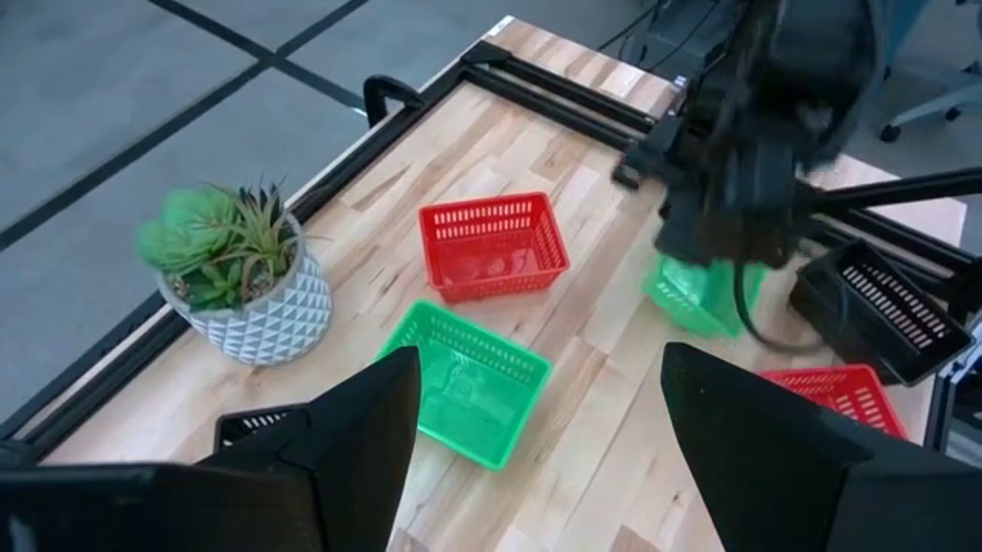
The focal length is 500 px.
fingers to the green basket at pixel (485, 376) forward along the approach axis = 0.37m
tool-frame up/down offset to the green basket at pixel (485, 376) = 0.22m down
side offset from the fingertips to the green basket at pixel (485, 376) = 0.02m to the left
